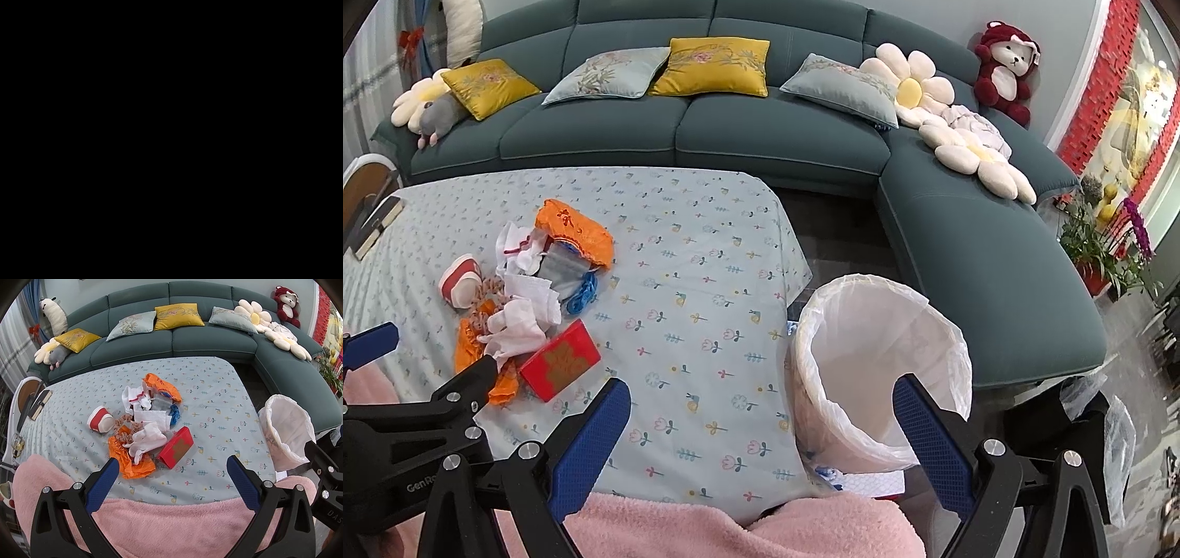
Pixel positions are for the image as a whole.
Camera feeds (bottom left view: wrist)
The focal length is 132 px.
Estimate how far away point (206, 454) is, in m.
0.310
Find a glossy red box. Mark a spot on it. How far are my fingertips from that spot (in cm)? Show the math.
Where the fingertips would meet: at (171, 453), depth ≈ 13.1 cm
Glossy red box: at (176, 447), depth ≈ 29.0 cm
Forward = object depth - fingertip depth = 29.0 - 13.1 = 15.9 cm
Right of the fingertips ≈ 1.0 cm
Down from the fingertips ≈ 3.0 cm
Total distance = √(forward² + right² + down²) = √(15.9² + 1.0² + 3.0²) = 16.2 cm
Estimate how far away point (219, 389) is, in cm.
43.2
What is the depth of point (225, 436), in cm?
33.2
